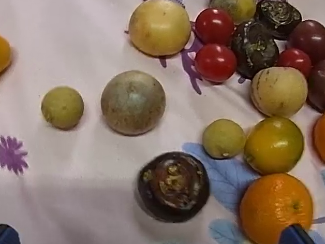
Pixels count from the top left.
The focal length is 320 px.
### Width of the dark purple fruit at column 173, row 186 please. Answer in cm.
4.3cm

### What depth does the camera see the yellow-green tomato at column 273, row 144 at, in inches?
7.3in

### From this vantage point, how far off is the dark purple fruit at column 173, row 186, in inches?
7.0in

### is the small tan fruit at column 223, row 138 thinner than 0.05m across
Yep

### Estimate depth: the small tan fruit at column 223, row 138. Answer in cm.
19.4cm

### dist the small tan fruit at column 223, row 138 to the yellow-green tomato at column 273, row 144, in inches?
1.3in

